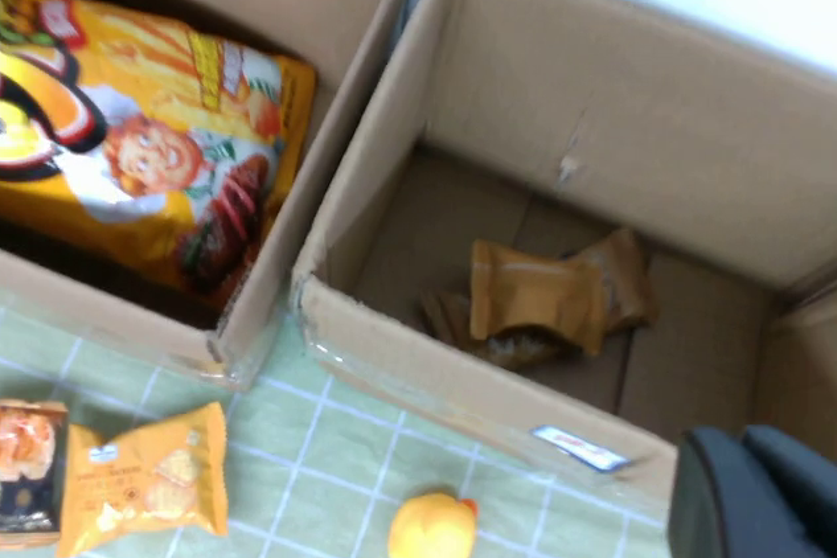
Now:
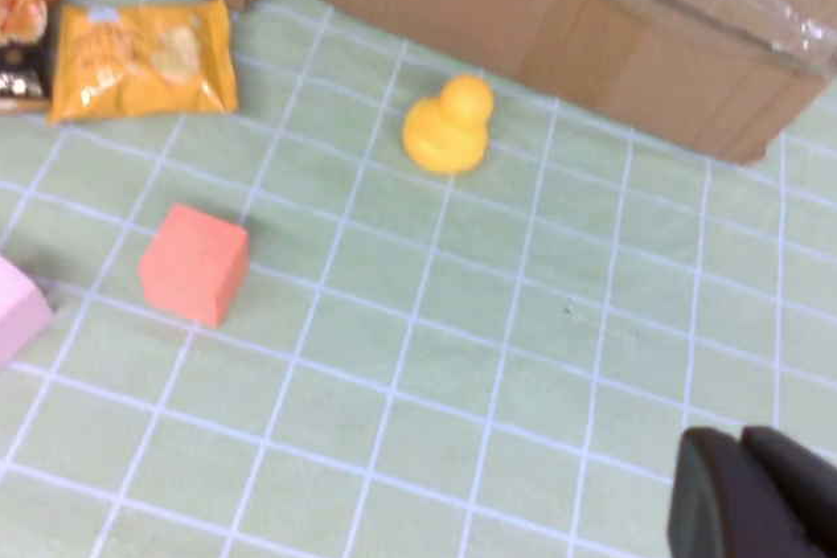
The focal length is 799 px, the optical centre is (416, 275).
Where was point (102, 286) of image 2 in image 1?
out of view
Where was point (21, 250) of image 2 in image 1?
out of view
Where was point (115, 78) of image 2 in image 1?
[114, 523]
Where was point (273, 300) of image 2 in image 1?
out of view
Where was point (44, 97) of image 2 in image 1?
[53, 529]
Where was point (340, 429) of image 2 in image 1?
out of view
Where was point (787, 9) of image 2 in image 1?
hidden
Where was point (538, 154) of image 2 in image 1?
[527, 544]
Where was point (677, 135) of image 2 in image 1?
hidden
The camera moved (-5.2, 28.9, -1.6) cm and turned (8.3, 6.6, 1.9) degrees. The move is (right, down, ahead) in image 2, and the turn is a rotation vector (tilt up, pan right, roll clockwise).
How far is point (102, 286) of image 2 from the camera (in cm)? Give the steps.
Same point in image 1: out of view, so can't triangulate
Estimated depth: about 37.0 cm
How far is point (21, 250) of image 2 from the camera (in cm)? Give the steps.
Same point in image 1: out of view, so can't triangulate
Estimated depth: about 37.0 cm
